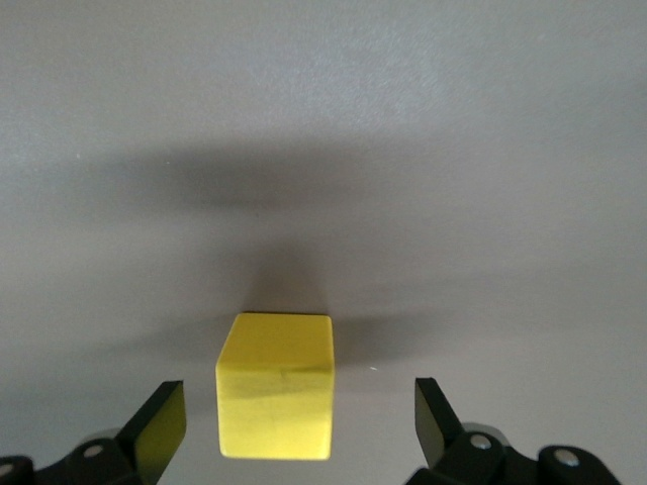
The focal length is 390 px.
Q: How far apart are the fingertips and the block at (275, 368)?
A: about 1.3 cm
